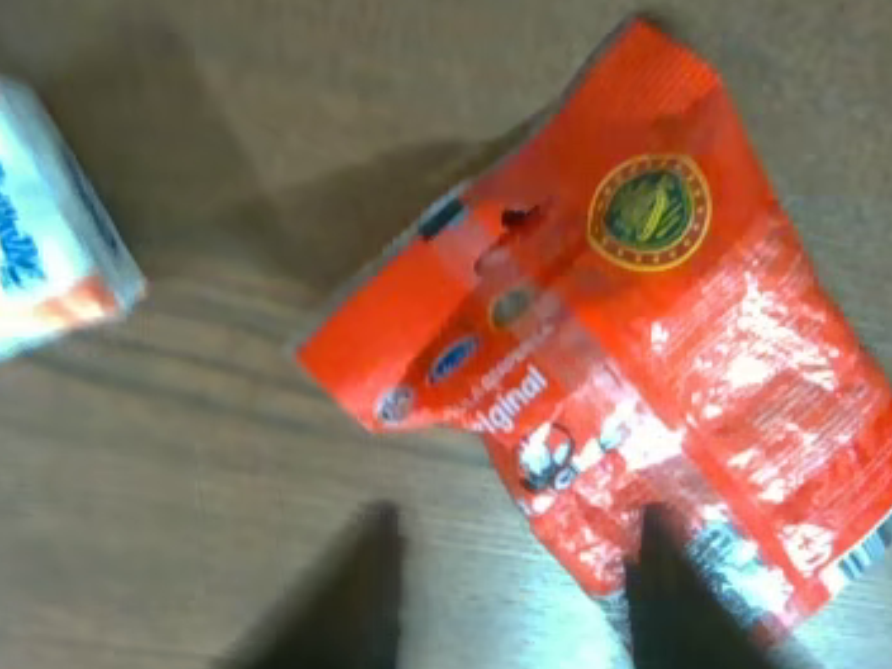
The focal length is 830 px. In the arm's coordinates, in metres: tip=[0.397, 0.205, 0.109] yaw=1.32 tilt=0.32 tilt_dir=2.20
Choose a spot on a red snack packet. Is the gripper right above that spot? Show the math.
Red snack packet: pixel (596, 320)
Where the gripper would land: (431, 331)
Offset right in the picture ≈ 0.034 m
Offset up in the picture ≈ 0.004 m
Picture right, in the arm's axes = (cos(yaw), sin(yaw)) = (cos(1.32), sin(1.32)) = (0.248, 0.969)
Picture up, in the arm's axes = (-sin(yaw), cos(yaw)) = (-0.969, 0.248)
Move = offset right × picture right + offset up × picture up = 0.034 × (0.248, 0.969) + 0.004 × (-0.969, 0.248) = (0.005, 0.034) m
New position = tip + move = (0.397, 0.205) + (0.005, 0.034) = (0.402, 0.239) m
Distance to move = √(0.005² + 0.034²) = 0.034 m
Lined up (within 0.02 m)? 0.034 ≥ 0.02, so no
